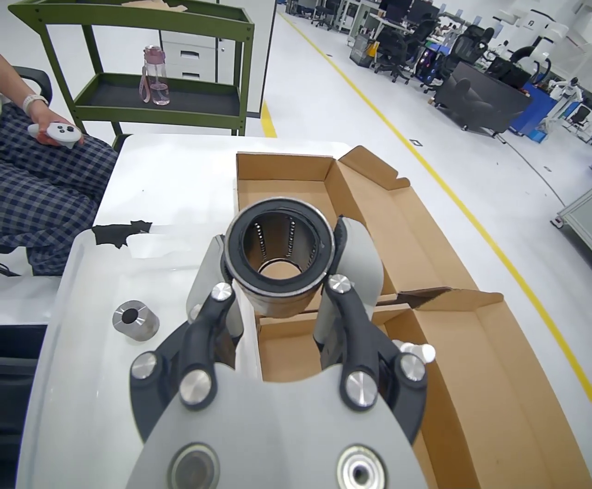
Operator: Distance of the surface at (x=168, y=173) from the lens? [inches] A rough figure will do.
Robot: ~19 inches
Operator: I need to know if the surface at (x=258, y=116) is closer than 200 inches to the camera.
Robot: Yes
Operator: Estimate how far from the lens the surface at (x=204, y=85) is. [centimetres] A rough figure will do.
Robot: ~106 centimetres
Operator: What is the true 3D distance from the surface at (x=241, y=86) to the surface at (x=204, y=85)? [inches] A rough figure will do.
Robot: ~15 inches
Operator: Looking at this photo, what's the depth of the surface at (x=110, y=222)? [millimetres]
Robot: ~382 millimetres
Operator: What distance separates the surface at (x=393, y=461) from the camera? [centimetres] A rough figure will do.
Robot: ~4 centimetres
